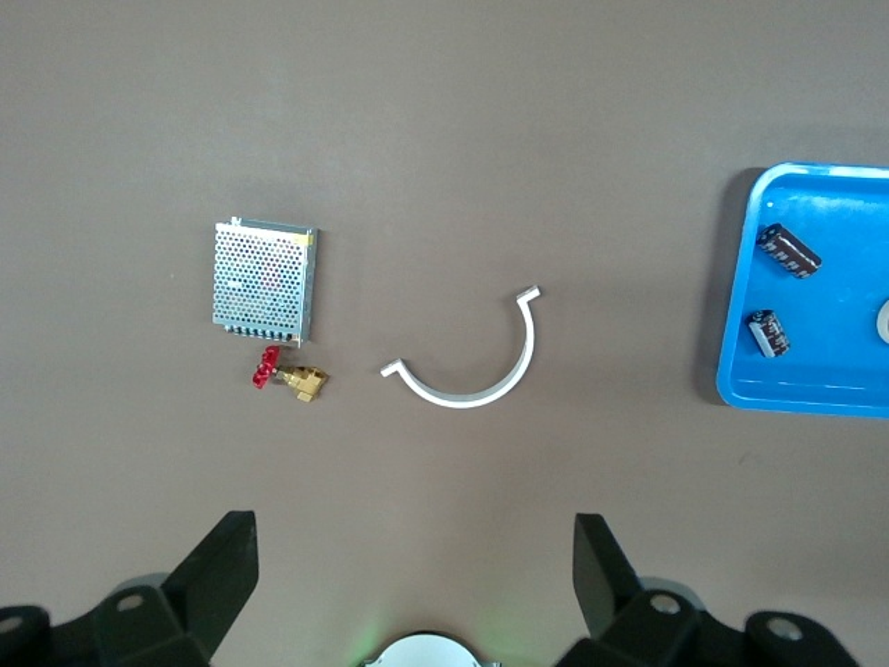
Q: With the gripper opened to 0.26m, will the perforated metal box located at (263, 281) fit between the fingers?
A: Yep.
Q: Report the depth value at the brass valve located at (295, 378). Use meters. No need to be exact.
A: 0.61
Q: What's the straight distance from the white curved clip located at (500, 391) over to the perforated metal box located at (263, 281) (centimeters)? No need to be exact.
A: 29
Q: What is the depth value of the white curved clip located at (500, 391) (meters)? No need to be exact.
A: 0.61
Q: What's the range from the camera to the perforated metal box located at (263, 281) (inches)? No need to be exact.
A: 23
